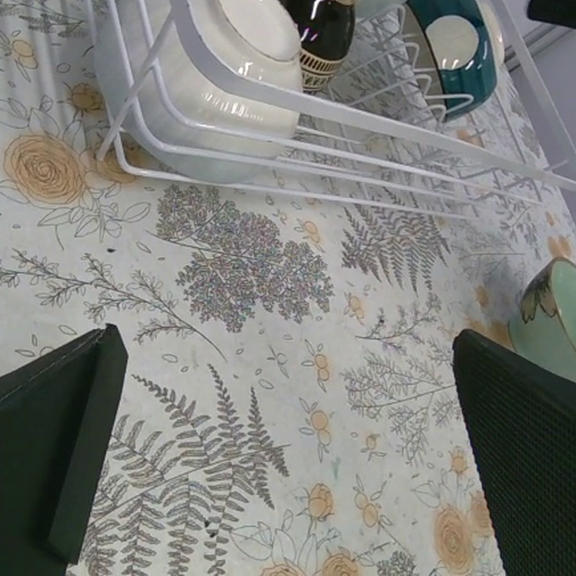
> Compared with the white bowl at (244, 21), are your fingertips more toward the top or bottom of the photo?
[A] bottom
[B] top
A
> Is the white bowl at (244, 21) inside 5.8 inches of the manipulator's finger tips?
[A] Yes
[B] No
B
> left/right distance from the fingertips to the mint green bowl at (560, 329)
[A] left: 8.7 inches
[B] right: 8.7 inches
B
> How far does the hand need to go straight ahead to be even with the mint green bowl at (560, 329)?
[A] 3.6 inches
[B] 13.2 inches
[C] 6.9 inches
C
